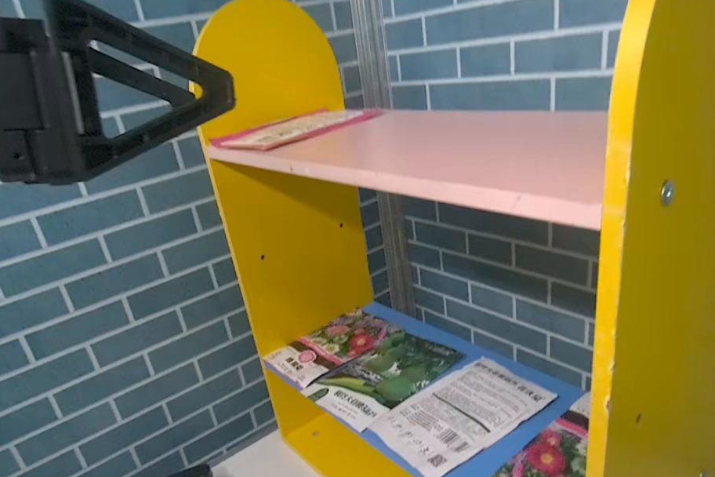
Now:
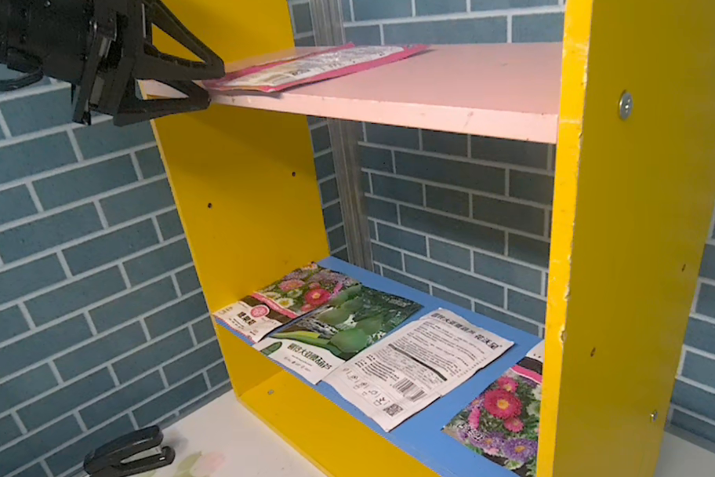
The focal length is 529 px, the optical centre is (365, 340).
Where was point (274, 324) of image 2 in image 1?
[321, 370]
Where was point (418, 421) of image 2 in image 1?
[462, 473]
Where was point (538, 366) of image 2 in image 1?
[582, 421]
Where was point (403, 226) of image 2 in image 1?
[446, 272]
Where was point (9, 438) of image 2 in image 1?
[71, 471]
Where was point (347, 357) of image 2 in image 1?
[392, 405]
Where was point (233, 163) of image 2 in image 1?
[285, 217]
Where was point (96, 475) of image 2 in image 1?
out of view
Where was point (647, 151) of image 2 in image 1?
[690, 230]
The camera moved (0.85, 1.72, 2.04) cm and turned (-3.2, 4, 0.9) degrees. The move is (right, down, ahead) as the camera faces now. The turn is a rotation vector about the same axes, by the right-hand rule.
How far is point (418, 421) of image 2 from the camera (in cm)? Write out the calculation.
Same point in image 1: (462, 473)
Lens distortion: small, but non-square pixels can throw off triangulation
Depth ≈ 48.2 cm
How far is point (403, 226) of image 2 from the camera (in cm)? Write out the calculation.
Same point in image 1: (446, 272)
Lens distortion: small, but non-square pixels can throw off triangulation
Depth ≈ 88.4 cm
